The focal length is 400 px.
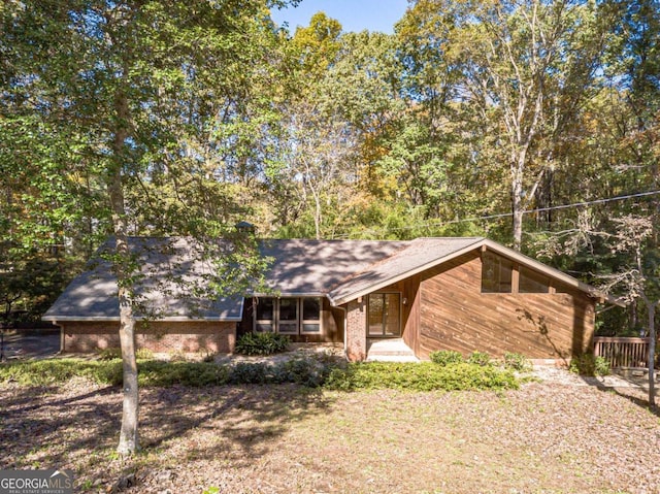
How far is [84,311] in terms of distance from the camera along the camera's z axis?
55.1ft

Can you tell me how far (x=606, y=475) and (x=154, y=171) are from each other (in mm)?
11555

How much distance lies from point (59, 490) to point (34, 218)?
15.5ft

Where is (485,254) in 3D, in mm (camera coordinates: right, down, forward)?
(6162, 287, 15938)

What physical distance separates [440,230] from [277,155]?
61.5 ft

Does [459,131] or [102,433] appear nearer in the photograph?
[102,433]

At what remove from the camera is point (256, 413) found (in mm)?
11055

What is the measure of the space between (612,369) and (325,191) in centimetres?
2134

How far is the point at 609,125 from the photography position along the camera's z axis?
24.2 meters

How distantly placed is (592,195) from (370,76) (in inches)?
603

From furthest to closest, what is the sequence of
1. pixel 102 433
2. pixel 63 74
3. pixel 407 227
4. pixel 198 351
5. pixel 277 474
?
pixel 407 227 → pixel 198 351 → pixel 102 433 → pixel 277 474 → pixel 63 74

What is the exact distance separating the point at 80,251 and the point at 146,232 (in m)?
15.3

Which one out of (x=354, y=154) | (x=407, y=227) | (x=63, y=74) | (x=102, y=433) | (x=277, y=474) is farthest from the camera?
(x=354, y=154)

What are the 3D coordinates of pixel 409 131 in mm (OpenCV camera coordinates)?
(5071, -7328, 25469)

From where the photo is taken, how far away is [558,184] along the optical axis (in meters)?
29.1

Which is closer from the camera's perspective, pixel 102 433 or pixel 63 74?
pixel 63 74

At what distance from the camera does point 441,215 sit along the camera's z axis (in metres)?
30.8

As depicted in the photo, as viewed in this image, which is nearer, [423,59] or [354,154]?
[423,59]

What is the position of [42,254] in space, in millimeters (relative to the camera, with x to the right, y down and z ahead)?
(-16489, 414, 23047)

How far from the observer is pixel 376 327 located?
1931 centimetres

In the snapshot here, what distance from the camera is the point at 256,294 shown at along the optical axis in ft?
56.2

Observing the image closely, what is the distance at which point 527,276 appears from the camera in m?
16.0

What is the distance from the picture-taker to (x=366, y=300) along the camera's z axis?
16500 mm
